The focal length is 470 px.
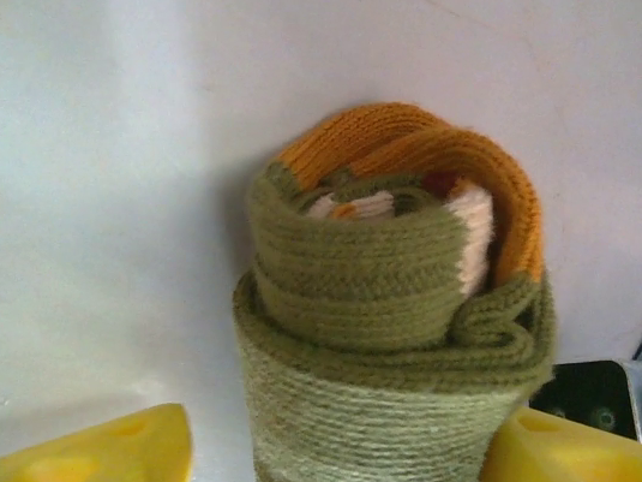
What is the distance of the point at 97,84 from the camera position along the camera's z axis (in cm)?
7.5

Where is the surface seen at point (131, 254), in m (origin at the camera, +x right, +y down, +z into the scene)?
(-0.035, 0.002, 0.087)

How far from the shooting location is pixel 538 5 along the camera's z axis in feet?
0.391

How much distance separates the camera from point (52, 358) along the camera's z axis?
0.284 feet

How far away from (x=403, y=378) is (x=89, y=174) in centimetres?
6.0

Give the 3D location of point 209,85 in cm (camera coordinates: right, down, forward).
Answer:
(-2.0, -2.7, 8.4)

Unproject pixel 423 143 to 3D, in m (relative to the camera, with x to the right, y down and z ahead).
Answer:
(0.019, -0.018, 0.089)

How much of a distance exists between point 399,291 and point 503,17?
0.084 meters

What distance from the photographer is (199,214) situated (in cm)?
9.2

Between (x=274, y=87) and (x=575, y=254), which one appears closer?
(x=274, y=87)

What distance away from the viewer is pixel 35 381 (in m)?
0.086

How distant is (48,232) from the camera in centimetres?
7.9

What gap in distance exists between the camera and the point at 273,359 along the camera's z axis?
7.4 cm

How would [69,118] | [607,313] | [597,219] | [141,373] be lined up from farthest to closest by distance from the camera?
[607,313], [597,219], [141,373], [69,118]

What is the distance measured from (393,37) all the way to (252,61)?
33 mm

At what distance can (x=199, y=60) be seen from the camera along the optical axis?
0.082 meters

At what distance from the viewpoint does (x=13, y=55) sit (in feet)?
0.223

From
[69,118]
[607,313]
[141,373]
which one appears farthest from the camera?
[607,313]

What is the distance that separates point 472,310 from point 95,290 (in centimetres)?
6.6

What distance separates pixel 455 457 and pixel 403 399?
1.7 cm

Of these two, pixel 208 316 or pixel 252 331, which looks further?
pixel 208 316

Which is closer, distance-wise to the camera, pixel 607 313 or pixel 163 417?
pixel 163 417
